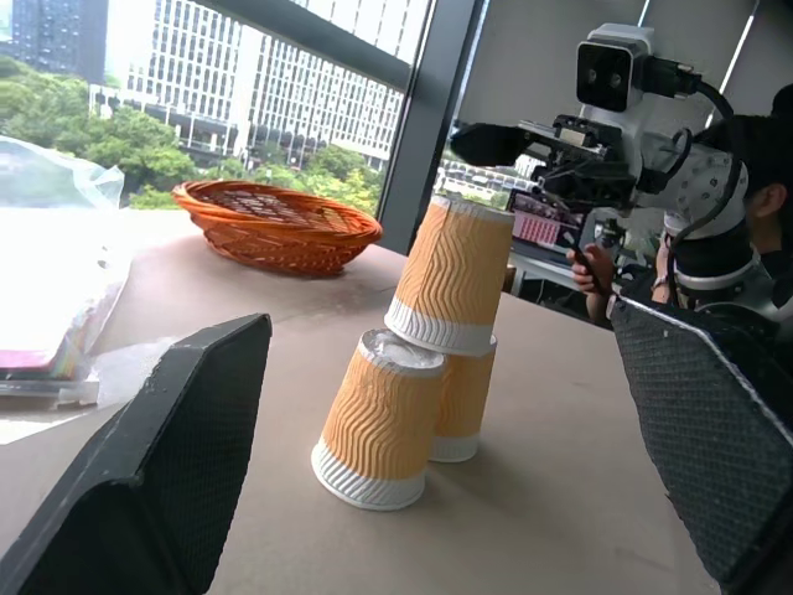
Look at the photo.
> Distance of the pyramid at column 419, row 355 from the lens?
Depth: 0.289 meters.
